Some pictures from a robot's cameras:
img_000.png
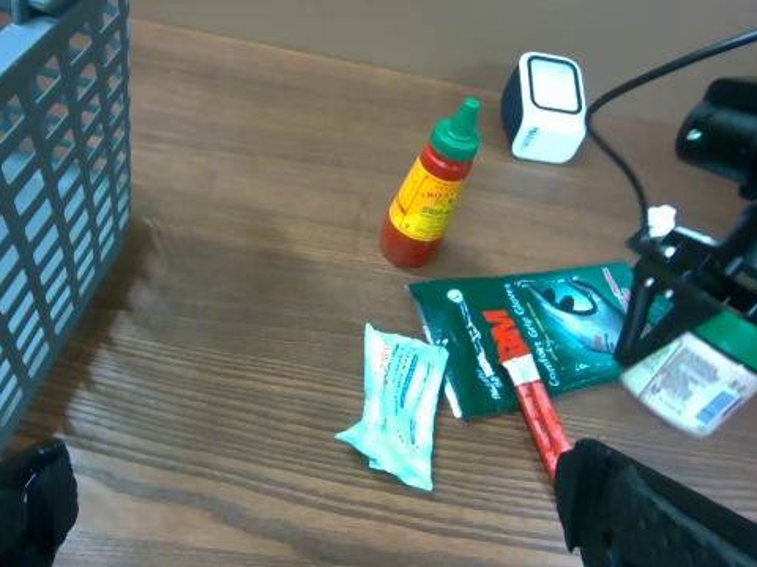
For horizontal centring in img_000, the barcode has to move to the left.
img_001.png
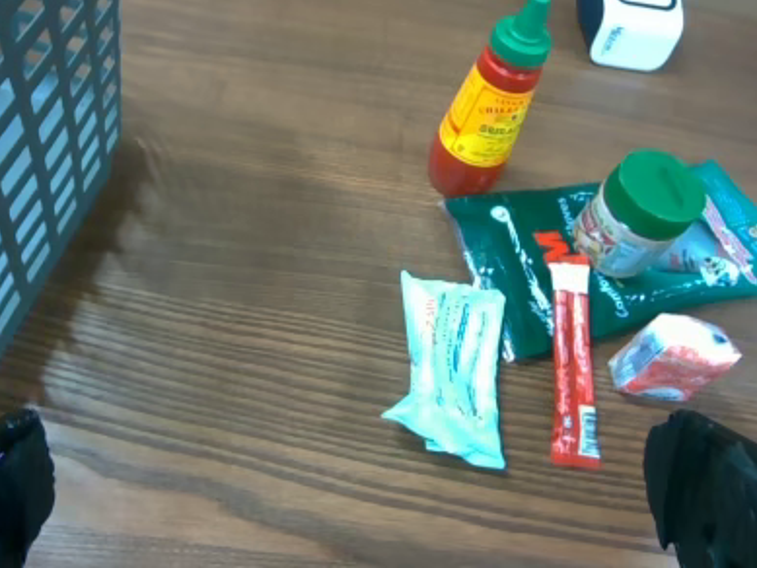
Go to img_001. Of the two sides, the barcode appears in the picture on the right.
